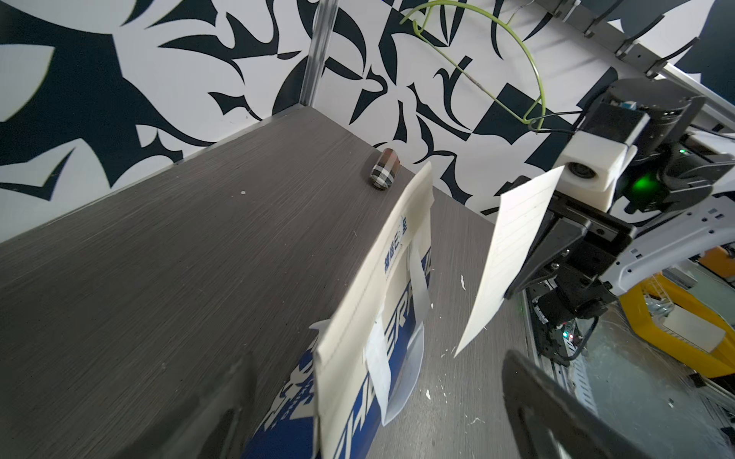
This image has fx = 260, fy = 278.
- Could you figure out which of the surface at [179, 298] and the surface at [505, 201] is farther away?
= surface at [179, 298]
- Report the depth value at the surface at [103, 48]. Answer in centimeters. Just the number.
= 28.7
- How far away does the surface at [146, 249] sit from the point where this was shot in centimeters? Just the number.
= 33.0
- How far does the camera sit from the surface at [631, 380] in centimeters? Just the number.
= 56.0
